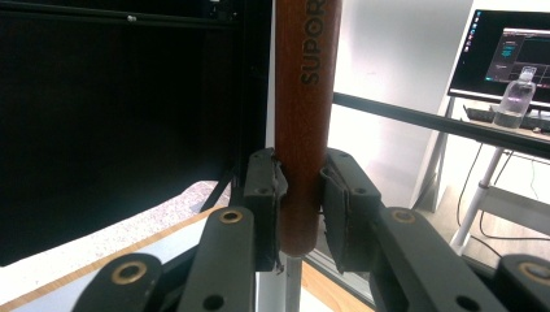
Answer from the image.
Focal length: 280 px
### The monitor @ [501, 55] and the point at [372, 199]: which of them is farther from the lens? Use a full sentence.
Depth comparison of the monitor @ [501, 55] and the point at [372, 199]: the farther is the monitor @ [501, 55].

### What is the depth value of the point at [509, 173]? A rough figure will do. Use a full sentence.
From the viewpoint of this photo, the point at [509, 173] is 143 cm away.

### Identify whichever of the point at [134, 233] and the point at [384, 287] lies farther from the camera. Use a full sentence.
For the point at [134, 233] versus the point at [384, 287], the deeper object is the point at [134, 233].

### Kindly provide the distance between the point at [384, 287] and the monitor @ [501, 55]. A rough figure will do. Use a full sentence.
The point at [384, 287] and the monitor @ [501, 55] are 146 cm apart.

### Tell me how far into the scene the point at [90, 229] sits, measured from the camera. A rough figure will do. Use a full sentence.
The photo places the point at [90, 229] at a depth of 119 cm.

